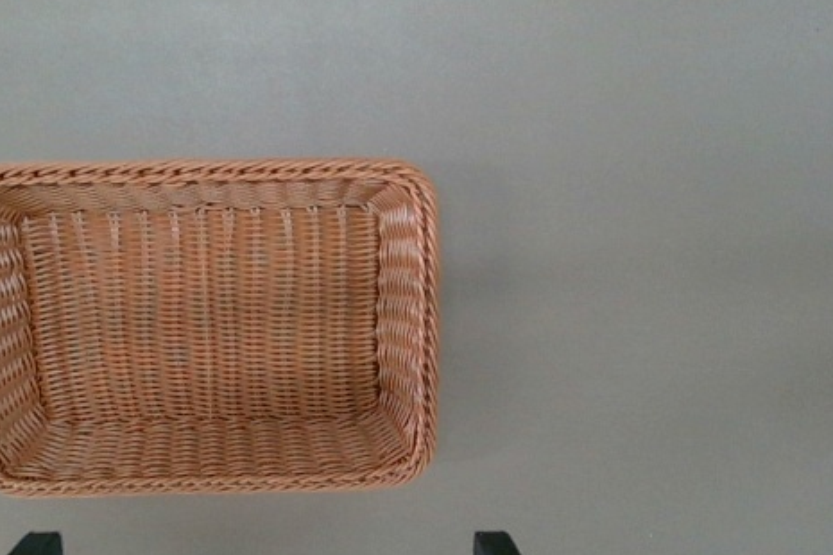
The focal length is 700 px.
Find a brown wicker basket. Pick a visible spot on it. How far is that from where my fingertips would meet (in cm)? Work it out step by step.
Where the fingertips would meet: at (270, 547), depth ≈ 16.4 cm
Brown wicker basket: at (183, 169), depth ≈ 47.6 cm
Ahead = object depth - fingertip depth = 47.6 - 16.4 = 31.2 cm
Right of the fingertips ≈ -7.9 cm
Down from the fingertips ≈ -14.2 cm
Total distance = √(ahead² + right² + down²) = √(31.2² + (-7.9)² + (-14.2)²) = 35.2 cm
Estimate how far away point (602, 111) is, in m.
0.535
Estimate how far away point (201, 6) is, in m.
0.508
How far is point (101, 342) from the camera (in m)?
0.547
